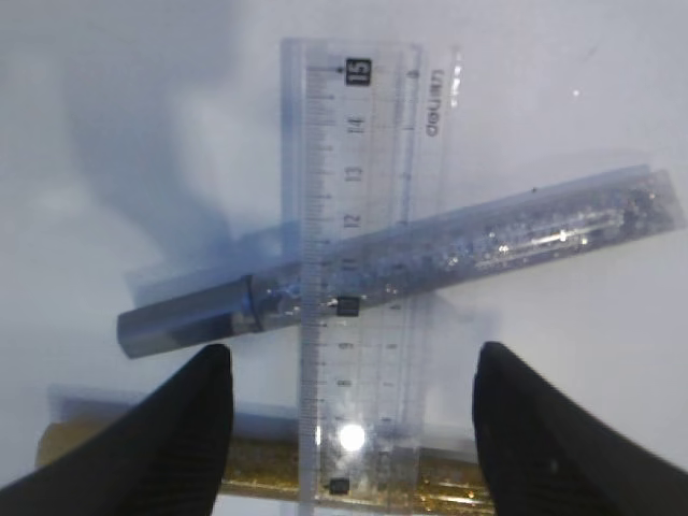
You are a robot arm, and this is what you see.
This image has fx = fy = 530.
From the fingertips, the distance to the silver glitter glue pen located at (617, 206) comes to 7.0 centimeters.
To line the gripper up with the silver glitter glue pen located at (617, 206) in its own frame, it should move 5.8 centimeters to the right and 3.8 centimeters up.
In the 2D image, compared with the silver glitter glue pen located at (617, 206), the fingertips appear lower.
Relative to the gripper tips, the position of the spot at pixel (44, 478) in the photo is lower.
